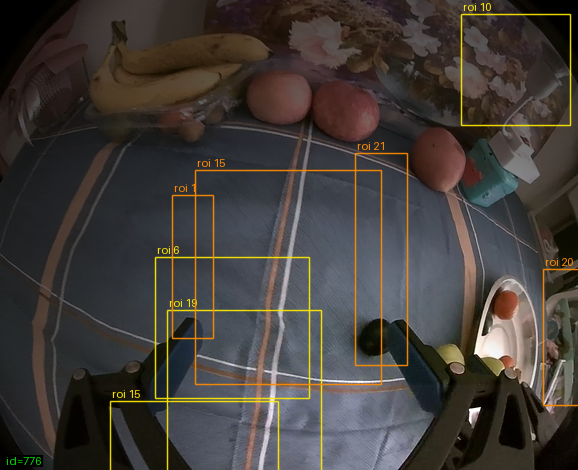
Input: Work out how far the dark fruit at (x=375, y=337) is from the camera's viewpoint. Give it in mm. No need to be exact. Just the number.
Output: 140
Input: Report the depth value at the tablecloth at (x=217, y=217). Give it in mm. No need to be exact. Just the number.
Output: 165
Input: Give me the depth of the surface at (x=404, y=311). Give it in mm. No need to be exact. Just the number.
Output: 166
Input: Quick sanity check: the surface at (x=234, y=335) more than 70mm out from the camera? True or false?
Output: true
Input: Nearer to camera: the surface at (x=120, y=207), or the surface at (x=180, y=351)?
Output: surface at (x=180, y=351)
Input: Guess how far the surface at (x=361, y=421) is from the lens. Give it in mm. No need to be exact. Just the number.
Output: 129
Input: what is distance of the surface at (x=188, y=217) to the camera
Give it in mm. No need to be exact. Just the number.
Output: 160
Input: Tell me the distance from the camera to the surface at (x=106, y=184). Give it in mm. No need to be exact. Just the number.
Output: 155
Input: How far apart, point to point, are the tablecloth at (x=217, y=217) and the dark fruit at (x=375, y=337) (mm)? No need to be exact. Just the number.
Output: 147
